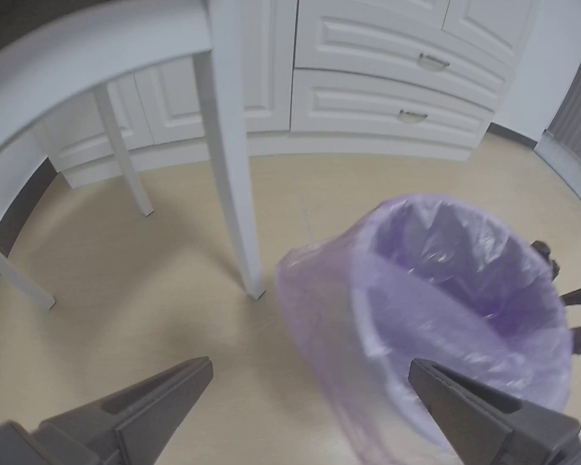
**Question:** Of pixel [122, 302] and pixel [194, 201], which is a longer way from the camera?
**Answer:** Pixel [194, 201]

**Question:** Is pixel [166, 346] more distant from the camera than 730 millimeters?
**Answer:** Nope

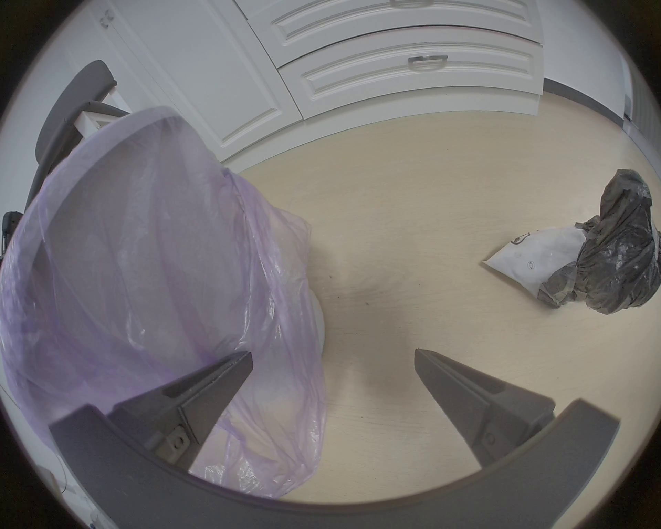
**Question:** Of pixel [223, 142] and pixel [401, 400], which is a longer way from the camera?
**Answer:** Pixel [223, 142]

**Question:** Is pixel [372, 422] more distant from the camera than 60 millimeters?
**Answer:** Yep

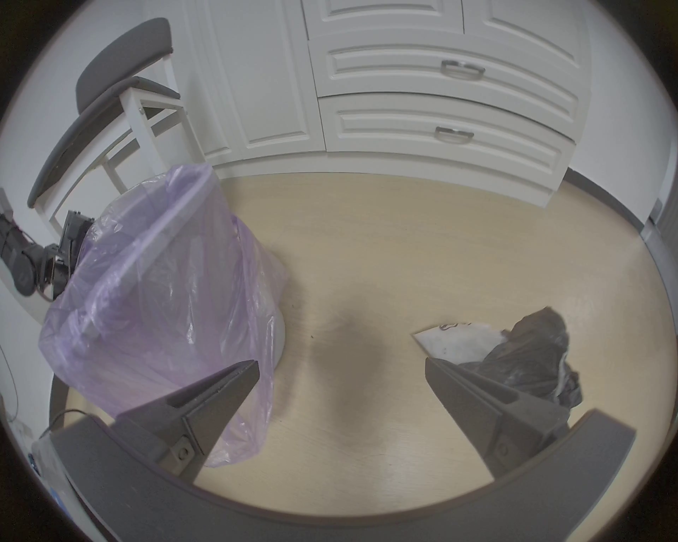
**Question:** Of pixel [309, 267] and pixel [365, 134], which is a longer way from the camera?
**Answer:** Pixel [365, 134]

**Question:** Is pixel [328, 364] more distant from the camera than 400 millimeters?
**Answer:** Nope

